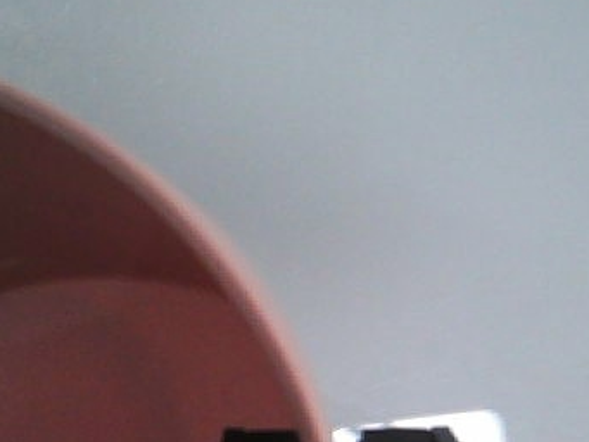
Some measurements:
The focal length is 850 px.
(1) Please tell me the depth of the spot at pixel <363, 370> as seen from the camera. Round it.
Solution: About 26 cm from the camera.
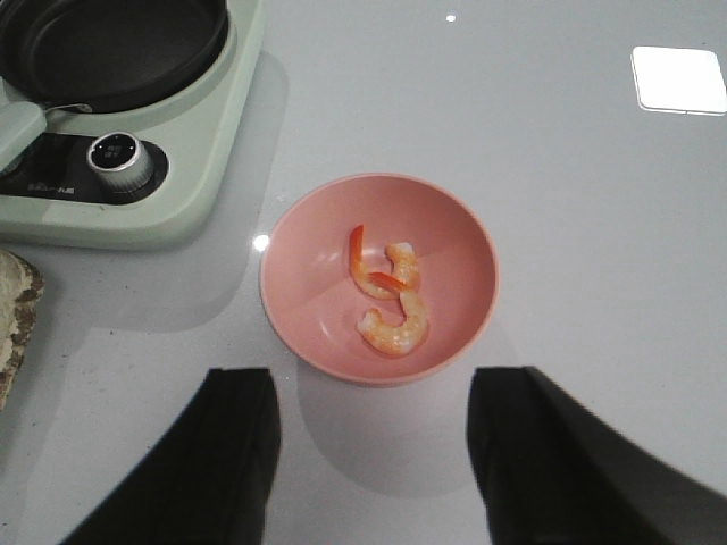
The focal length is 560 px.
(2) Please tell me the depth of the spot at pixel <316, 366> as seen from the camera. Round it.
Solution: About 28 cm from the camera.
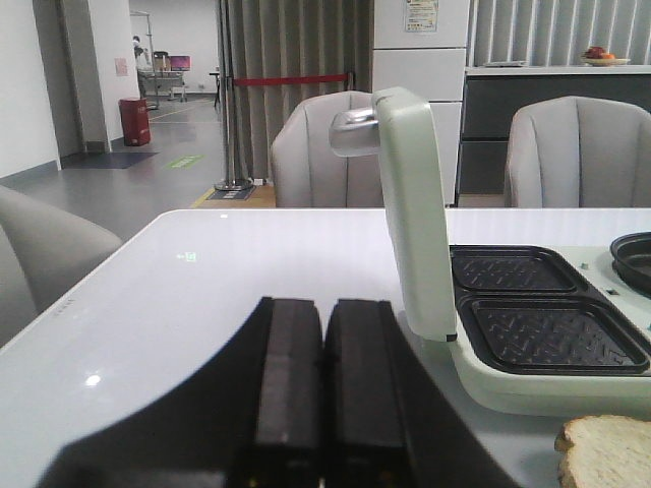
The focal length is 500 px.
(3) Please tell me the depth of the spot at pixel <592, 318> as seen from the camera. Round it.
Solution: About 44 cm from the camera.
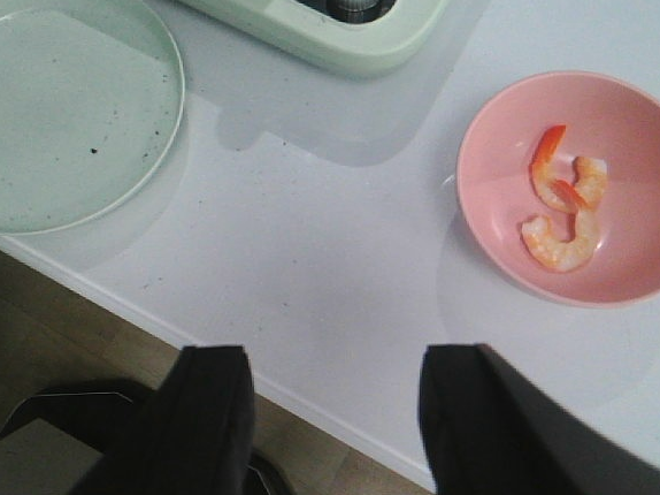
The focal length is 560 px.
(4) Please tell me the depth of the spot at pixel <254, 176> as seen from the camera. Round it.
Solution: About 37 cm from the camera.
